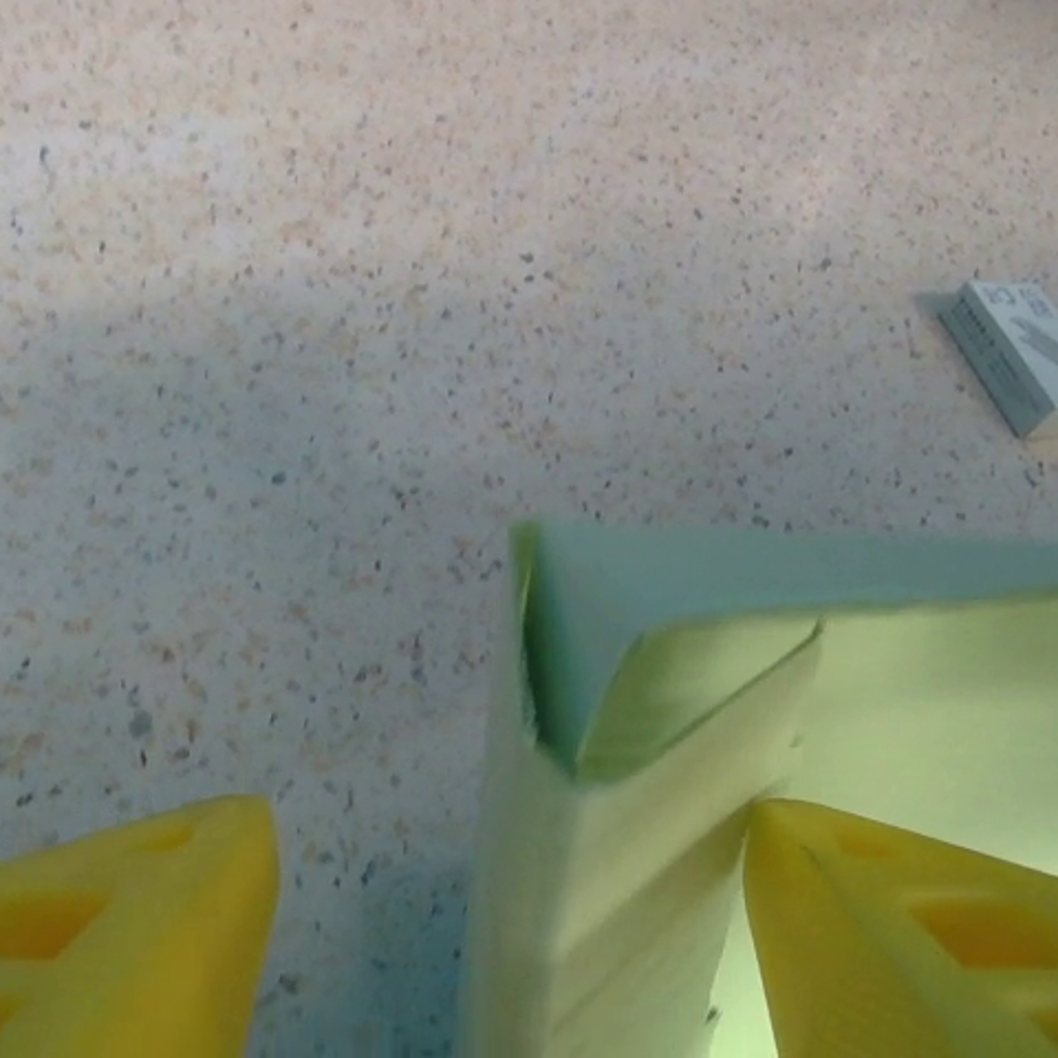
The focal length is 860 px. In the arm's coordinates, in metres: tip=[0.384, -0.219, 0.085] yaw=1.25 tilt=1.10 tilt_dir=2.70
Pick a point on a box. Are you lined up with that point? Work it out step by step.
Box: pixel (1039, 373)
Spot straight below the gripper: (509, 843)
Offset right in the image: about 0.178 m
Offset up in the image: about 0.165 m
Image right, in the arm's axes = (cos(yaw), sin(yaw)) = (cos(1.25), sin(1.25)) = (0.315, 0.949)
Image up, in the arm's axes = (-sin(yaw), cos(yaw)) = (-0.949, 0.315)
Move = offset right * image right + offset up * image up = 0.178 * (0.315, 0.949) + 0.165 * (-0.949, 0.315) = (-0.101, 0.221) m
Target = tip + move = (0.384, -0.219) + (-0.101, 0.221) = (0.283, 0.002) m
Length of the move = sqrt((-0.101)^2 + 0.221^2) = 0.243 m
Lined up (within 0.02 m)? 0.243 >= 0.02, so no
